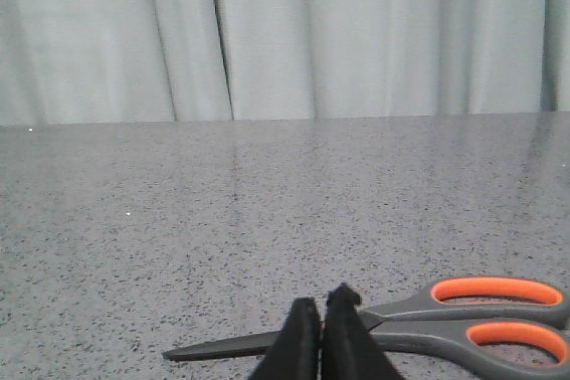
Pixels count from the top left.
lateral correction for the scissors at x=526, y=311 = right
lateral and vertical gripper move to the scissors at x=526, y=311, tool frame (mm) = right: 102 / down: 69
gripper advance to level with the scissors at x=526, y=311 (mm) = 111
